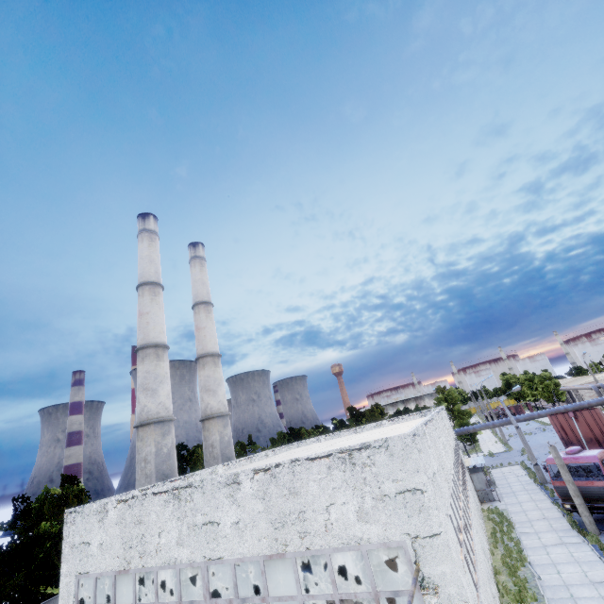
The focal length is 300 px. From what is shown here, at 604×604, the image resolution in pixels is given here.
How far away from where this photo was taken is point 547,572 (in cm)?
1470

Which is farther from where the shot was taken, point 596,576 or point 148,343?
point 148,343

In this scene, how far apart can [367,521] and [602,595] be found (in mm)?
11781

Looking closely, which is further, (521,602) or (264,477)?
(521,602)

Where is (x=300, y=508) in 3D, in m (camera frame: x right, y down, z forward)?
(-0.05, 7.24, 10.61)

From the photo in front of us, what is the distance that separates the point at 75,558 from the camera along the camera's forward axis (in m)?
14.7

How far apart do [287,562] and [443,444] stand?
1047 cm

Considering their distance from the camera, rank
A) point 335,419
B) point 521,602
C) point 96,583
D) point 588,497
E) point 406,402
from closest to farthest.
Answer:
point 521,602 → point 96,583 → point 588,497 → point 406,402 → point 335,419

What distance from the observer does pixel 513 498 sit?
24.9m

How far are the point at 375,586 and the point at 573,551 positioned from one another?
14.5 metres

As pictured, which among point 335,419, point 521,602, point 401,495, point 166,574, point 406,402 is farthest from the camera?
point 335,419

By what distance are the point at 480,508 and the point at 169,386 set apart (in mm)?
26991

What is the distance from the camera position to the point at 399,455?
9680mm

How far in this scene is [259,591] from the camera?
50.3 feet

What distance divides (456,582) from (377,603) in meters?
2.46

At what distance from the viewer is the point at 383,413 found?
40188 mm

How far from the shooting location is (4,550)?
1931cm

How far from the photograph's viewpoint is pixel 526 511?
2202 centimetres

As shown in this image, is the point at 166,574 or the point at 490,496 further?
the point at 490,496

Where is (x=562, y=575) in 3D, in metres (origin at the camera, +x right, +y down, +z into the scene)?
(12.27, 12.89, 14.25)

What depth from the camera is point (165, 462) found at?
73.3ft

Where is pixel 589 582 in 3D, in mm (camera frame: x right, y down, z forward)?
(12668, 12376, 13312)

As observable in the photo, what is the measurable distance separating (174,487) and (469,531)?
519 inches
